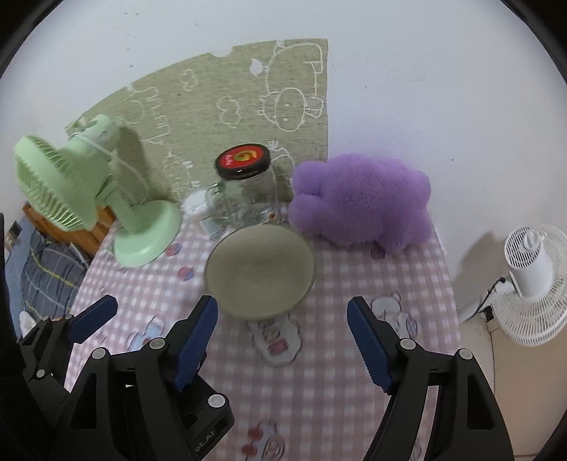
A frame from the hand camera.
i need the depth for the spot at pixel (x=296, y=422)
The distance between the lens and the spot at pixel (x=296, y=422) is 18.6 cm.
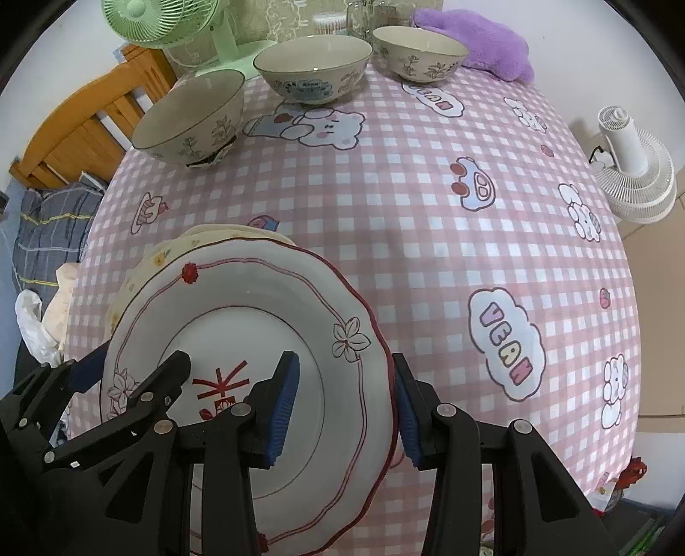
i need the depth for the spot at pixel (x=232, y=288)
The distance between the lens and the spot at pixel (x=232, y=288) is 14.5 cm.
